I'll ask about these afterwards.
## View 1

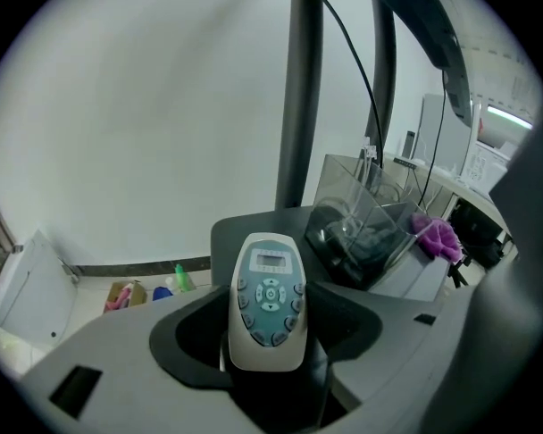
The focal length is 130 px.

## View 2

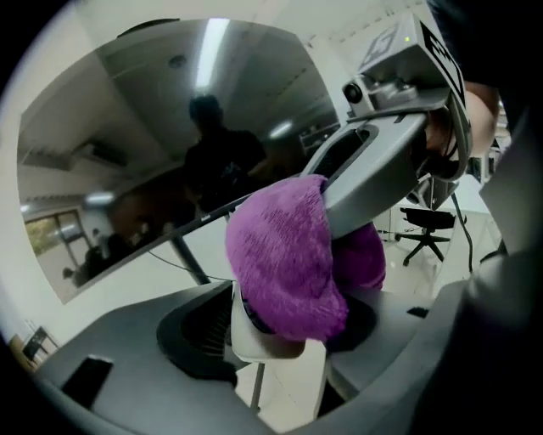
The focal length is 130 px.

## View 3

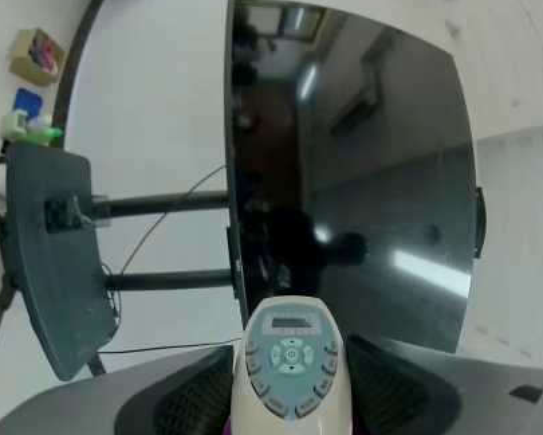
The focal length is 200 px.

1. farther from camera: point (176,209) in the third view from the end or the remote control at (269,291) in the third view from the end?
Point (176,209) in the third view from the end
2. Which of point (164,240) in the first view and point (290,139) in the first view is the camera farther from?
Point (164,240) in the first view
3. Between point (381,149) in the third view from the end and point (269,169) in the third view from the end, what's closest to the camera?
Point (381,149) in the third view from the end
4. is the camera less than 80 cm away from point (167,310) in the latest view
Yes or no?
Yes
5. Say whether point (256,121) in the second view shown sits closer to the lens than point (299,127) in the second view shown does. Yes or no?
Yes
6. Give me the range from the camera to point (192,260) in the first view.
~72.5 cm
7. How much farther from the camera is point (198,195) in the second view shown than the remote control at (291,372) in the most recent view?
19.5 cm
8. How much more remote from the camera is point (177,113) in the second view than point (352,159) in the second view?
~12.9 cm
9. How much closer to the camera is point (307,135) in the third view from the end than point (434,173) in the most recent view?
25.3 cm
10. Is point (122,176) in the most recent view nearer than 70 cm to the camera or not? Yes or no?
Yes
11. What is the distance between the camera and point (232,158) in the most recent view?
~36.5 cm
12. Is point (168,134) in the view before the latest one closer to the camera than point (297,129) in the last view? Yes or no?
Yes
